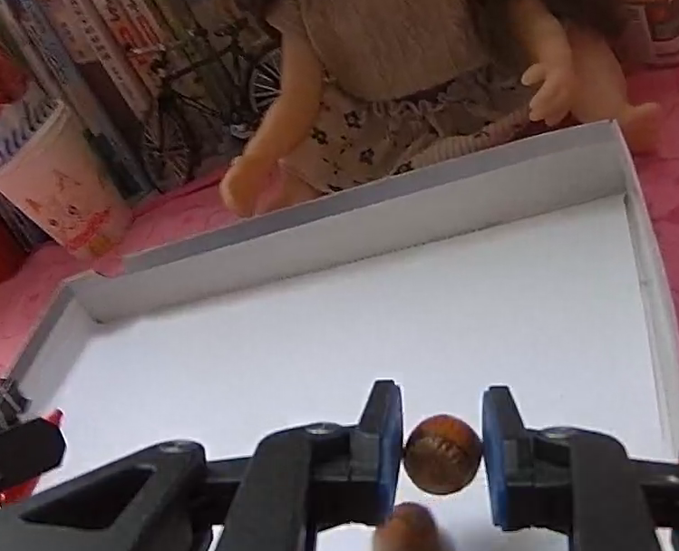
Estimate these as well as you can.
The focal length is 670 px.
Input: How far would I have to move to get from point column 502, row 416 to point column 190, row 391 in a straight line? Give it in centimeters. Number only.
Output: 20.0
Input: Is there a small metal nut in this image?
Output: No.
Input: how far away is point column 585, row 507 from point column 338, row 43
Give it in centimeters. Number only.
Output: 28.7
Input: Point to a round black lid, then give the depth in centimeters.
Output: Not found.
